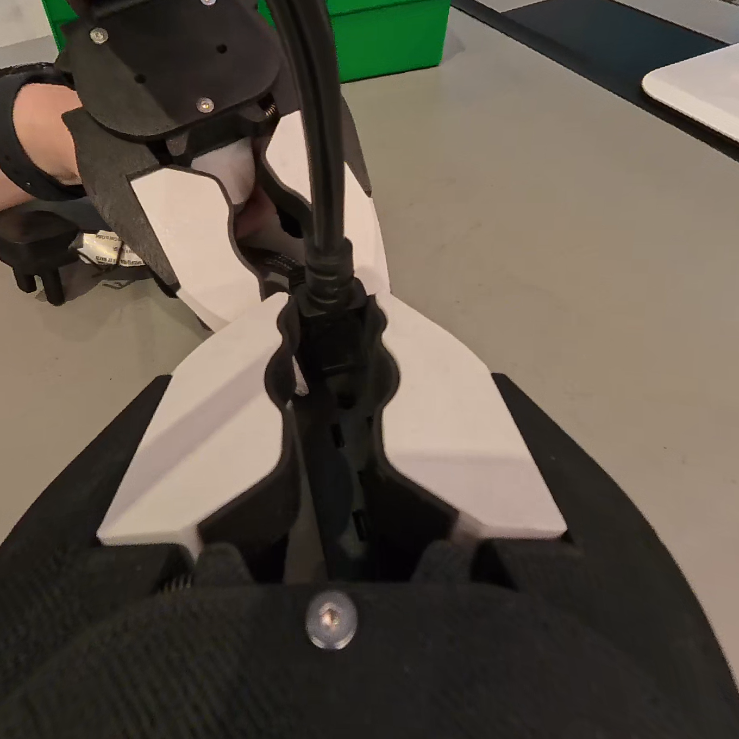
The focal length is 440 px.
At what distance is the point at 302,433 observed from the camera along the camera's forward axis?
0.179 metres

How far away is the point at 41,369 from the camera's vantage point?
7.94 inches

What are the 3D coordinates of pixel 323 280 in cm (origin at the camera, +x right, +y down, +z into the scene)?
(-1.4, -2.6, 11.9)

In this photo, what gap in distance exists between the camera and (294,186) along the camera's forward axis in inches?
5.83

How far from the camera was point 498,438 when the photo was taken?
3.24 inches

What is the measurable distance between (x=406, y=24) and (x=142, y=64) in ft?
0.827

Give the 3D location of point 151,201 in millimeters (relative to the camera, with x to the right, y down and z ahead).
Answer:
(-74, -57, 136)

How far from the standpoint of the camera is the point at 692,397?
0.182 metres

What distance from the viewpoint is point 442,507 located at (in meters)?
0.071

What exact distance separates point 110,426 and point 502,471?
0.229 feet

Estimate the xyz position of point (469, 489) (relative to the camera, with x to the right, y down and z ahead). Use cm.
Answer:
(1.5, 1.8, 7.4)

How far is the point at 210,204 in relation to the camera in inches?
5.54

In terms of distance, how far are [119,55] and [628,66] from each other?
14.04 inches

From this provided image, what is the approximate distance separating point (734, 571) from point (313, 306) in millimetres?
153

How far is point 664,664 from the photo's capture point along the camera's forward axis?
5.8 centimetres

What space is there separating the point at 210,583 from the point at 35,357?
209mm

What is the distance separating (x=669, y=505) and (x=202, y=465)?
158mm

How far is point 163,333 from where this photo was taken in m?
0.209
